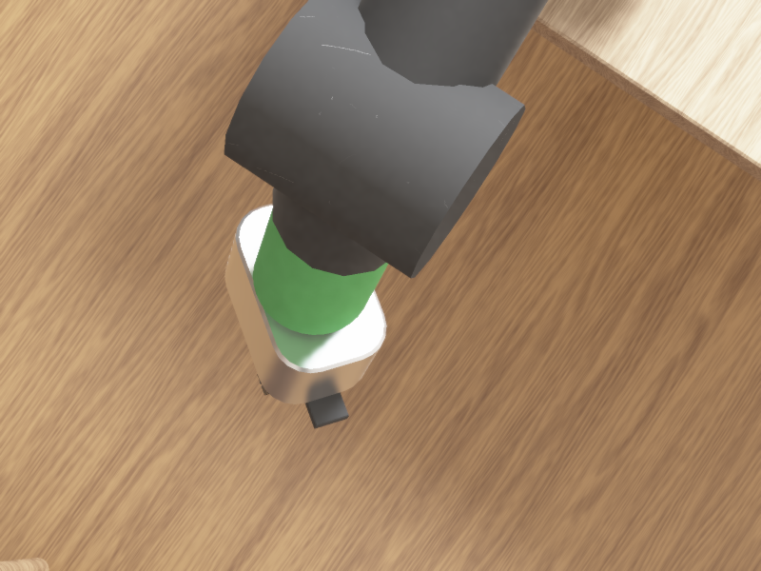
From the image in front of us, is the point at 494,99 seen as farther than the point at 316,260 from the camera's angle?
No

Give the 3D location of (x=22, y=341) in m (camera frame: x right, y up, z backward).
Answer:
(-0.439, -0.068, -1.870)

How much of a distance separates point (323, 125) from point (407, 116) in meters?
0.03

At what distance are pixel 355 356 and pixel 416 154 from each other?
18.5 centimetres

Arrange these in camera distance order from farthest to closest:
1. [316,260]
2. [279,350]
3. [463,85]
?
[279,350] > [316,260] > [463,85]

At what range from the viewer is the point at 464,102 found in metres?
0.53

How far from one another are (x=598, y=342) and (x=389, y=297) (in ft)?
0.86

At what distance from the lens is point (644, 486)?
184.5cm

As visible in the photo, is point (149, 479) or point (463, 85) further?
point (149, 479)

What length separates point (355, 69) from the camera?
1.725 ft

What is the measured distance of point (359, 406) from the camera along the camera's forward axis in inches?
73.19

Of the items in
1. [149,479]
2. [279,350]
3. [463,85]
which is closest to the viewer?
[463,85]

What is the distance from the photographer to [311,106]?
526mm

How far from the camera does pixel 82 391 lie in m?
1.86

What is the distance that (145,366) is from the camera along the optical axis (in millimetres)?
1866

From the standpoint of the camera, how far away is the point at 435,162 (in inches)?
20.50

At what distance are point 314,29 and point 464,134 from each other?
0.210 feet

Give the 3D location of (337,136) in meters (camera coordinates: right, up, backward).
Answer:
(-0.015, 0.051, -0.526)

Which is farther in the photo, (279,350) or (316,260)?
(279,350)

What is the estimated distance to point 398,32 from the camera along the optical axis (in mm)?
527

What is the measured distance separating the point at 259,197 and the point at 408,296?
0.733ft

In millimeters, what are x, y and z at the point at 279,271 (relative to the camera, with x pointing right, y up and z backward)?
(-43, 6, -642)

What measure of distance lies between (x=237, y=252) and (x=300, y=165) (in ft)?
0.56
